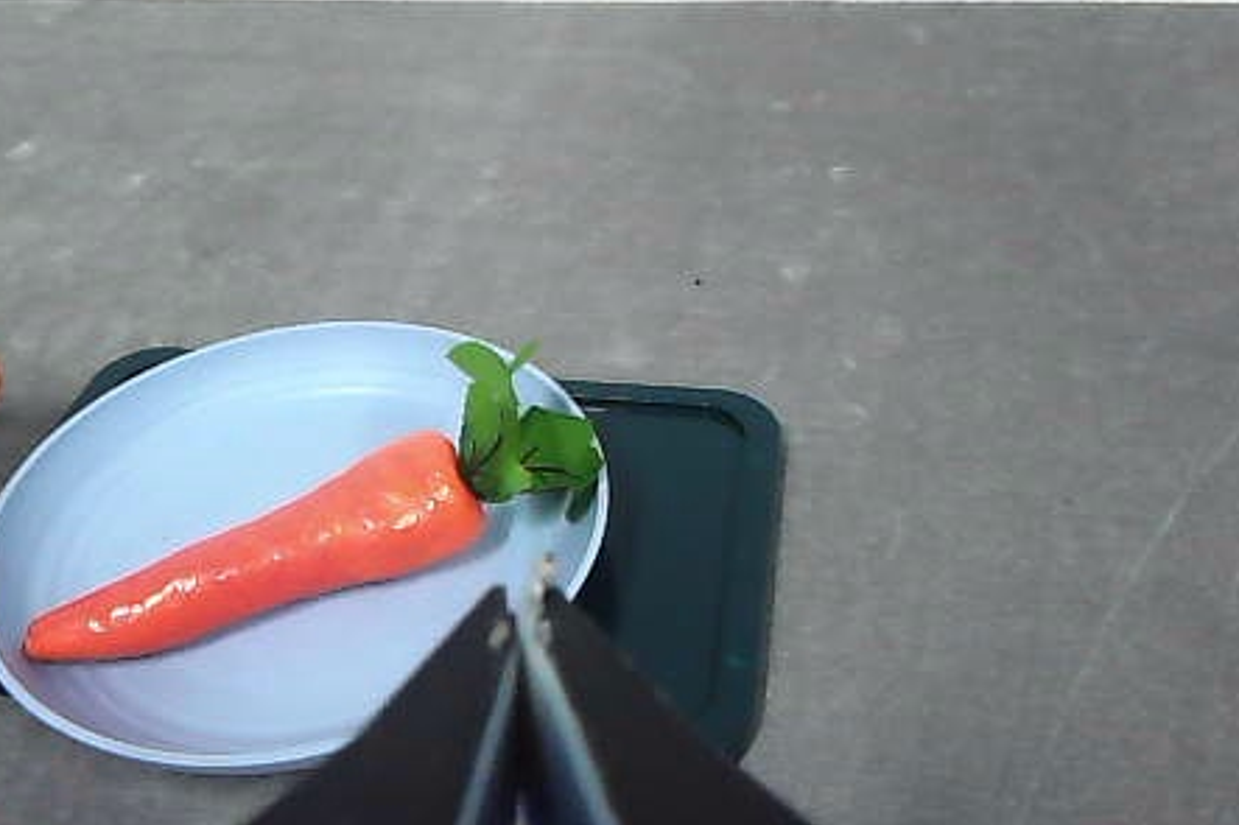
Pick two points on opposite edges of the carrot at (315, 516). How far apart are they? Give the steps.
Actual size ~ 16.7 cm
Edge pixels: (30, 654), (537, 411)
Apparent size = sqrt((537 - 30)**2 + (654 - 411)**2) = 562 px
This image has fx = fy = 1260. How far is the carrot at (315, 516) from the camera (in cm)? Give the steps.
Distance from the camera = focal length * actual size / apparent size = 1260 * 16.7 / 562 = 37.4 cm
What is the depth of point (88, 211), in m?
0.614
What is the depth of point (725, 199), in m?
0.580
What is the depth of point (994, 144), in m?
0.598
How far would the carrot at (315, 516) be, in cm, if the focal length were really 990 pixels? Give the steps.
Distance from the camera = focal length * actual size / apparent size = 990 * 16.7 / 562 = 29.4 cm
